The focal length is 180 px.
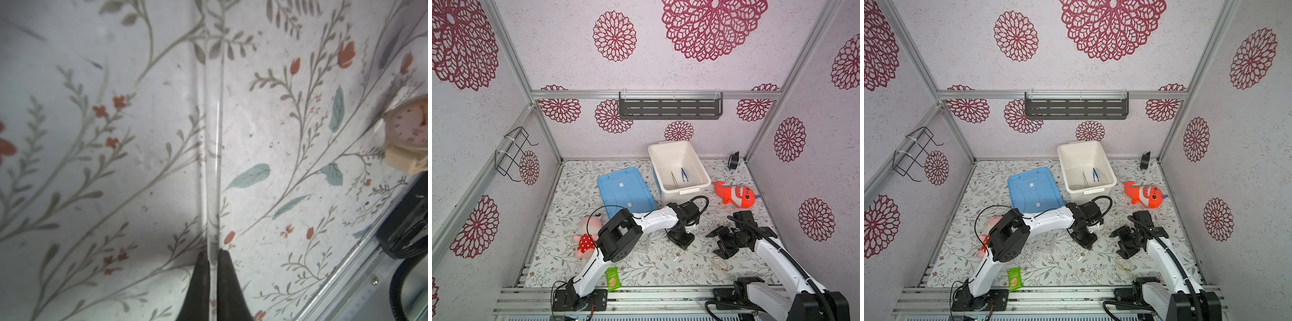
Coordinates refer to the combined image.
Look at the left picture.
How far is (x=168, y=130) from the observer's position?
0.225 ft

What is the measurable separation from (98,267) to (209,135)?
7.1cm

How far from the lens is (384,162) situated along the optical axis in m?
0.140

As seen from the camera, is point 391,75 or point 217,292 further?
point 391,75

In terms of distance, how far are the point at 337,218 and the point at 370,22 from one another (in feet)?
0.399

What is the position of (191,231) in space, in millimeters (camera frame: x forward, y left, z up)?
(89, 11, -33)

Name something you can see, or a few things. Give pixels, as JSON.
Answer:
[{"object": "thin clear rod", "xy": [212, 138]}]

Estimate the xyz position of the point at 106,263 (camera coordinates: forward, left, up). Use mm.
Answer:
(78, 46, -42)

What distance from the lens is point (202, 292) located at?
0.067 meters

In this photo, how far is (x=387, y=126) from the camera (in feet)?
0.361

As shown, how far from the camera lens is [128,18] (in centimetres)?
5.3

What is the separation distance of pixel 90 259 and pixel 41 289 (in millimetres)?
20

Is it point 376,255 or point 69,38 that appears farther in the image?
point 376,255

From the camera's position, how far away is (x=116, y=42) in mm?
54

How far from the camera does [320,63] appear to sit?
8.5cm

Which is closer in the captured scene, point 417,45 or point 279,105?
point 279,105

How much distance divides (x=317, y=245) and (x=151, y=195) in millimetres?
137

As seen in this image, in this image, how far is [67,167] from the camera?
6.0cm
